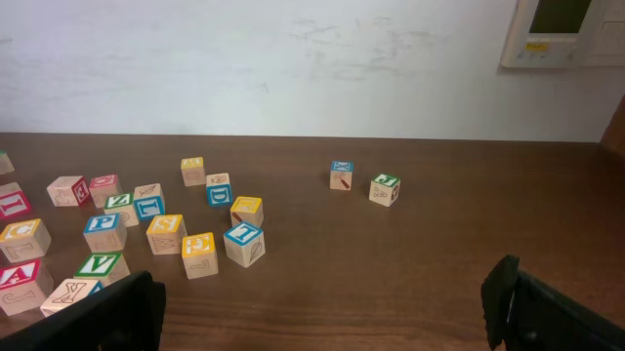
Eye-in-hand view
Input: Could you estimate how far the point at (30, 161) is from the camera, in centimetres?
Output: around 53.3 cm
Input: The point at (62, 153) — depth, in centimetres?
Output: around 56.0 cm
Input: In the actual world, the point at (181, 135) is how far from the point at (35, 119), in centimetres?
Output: around 29.4 cm
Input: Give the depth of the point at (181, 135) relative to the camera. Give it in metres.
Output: around 0.636 m
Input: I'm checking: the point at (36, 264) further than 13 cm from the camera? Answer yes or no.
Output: yes
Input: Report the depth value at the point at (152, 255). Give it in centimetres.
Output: around 34.4 cm
